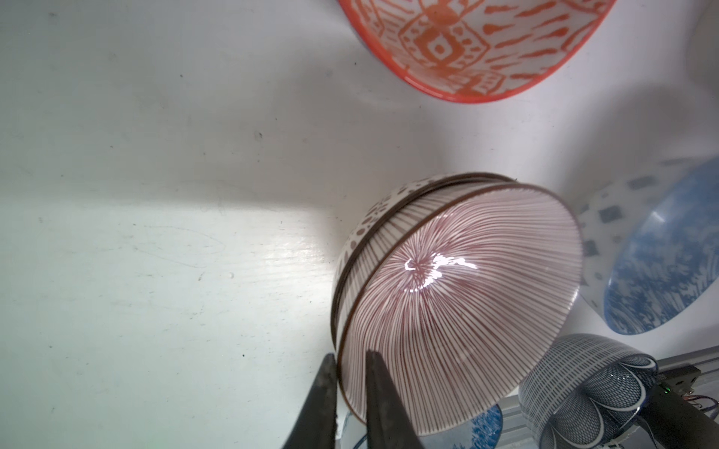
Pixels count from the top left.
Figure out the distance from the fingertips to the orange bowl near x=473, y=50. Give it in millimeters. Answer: 134 mm.
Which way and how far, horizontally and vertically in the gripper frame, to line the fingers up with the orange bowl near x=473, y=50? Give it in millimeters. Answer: Right: 53 mm and up: 101 mm.
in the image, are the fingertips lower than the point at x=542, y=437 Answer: No.
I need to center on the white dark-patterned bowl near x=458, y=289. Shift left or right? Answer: Right.
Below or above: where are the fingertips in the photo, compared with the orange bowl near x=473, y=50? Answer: Below.
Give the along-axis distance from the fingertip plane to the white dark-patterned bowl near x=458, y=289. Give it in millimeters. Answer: 53 mm.
